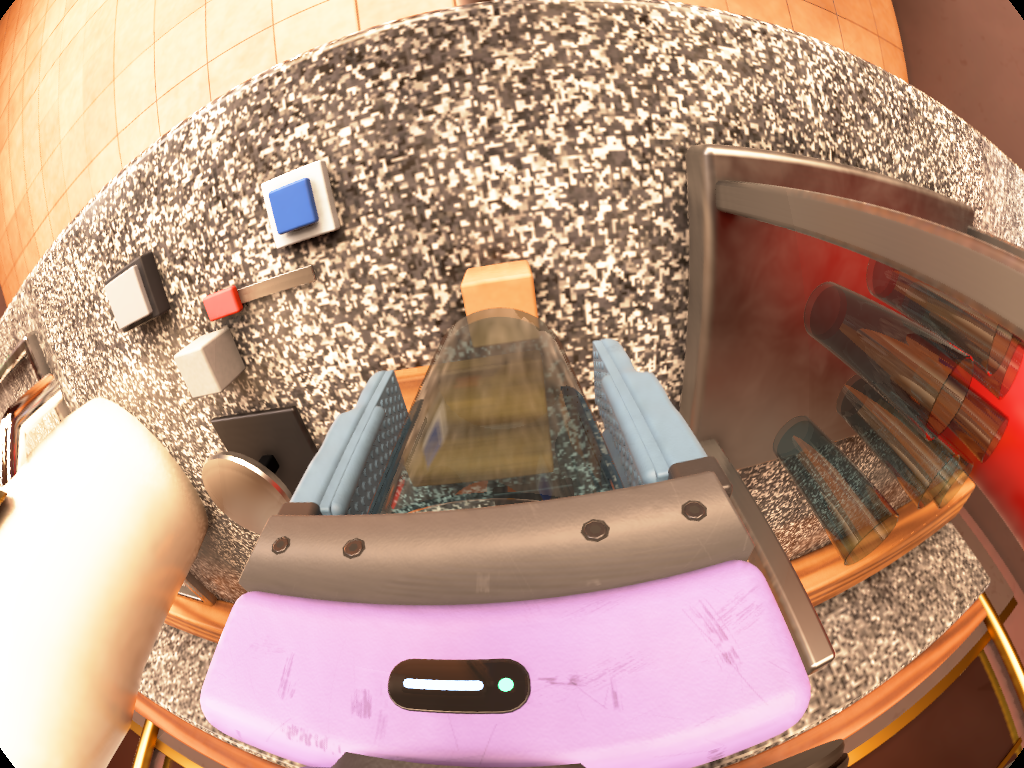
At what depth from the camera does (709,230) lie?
0.791ft

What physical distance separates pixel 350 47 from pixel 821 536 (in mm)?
1013

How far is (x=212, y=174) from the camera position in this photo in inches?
9.00

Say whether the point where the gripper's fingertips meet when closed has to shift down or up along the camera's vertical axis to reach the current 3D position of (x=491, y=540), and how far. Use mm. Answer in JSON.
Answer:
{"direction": "down", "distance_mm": 26}

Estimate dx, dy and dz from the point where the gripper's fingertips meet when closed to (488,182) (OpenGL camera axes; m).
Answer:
(-0.011, 0.152, -0.104)

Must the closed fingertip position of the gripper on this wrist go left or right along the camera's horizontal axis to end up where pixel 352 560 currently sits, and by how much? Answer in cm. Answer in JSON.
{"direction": "left", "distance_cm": 2.2}

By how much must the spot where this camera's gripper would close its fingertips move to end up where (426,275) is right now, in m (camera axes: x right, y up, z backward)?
(-0.063, 0.088, -0.140)

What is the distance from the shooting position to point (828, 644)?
0.142m

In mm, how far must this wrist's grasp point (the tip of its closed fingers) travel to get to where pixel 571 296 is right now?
178

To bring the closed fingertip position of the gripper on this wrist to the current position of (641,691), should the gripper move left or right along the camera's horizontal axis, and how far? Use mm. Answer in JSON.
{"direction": "right", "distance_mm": 22}

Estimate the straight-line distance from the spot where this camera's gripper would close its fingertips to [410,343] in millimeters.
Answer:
193

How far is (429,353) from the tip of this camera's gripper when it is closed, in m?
0.190

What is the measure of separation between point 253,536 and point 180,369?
0.347 metres

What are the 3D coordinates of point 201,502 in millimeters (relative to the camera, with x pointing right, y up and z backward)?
(-497, -190, -442)

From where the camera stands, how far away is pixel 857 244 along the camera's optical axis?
0.360ft

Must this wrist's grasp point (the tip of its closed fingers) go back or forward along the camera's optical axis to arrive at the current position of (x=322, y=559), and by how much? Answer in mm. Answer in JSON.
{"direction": "back", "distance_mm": 95}

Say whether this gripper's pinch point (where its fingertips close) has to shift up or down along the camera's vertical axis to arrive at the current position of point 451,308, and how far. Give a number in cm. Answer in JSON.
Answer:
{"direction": "up", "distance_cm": 6.3}

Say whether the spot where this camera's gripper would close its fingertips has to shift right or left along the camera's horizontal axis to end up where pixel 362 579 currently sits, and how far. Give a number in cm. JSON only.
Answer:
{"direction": "left", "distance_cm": 1.9}

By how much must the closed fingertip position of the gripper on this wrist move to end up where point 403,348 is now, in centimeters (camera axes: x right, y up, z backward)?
(-9.0, 3.2, -17.2)

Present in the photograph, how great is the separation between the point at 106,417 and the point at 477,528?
25.00 inches
